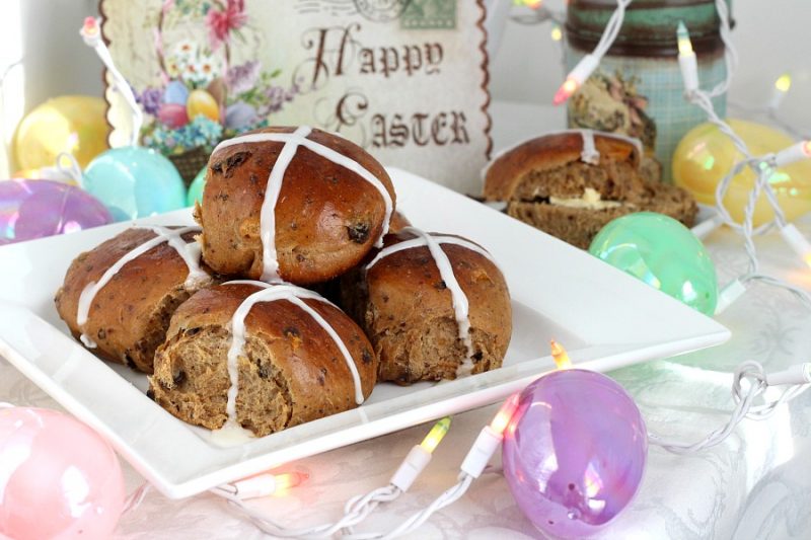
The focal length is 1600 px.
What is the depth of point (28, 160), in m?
0.813
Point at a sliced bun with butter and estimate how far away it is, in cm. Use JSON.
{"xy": [579, 184], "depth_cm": 74.6}
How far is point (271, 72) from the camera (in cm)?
79.3
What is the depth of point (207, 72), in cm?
78.7
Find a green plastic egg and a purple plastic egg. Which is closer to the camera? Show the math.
Green plastic egg: at (660, 257), depth ≈ 64.1 cm
Purple plastic egg: at (575, 453), depth ≈ 49.4 cm
Comparison: 49.4 < 64.1
Answer: purple plastic egg
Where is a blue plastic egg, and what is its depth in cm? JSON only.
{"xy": [135, 182], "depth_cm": 72.9}
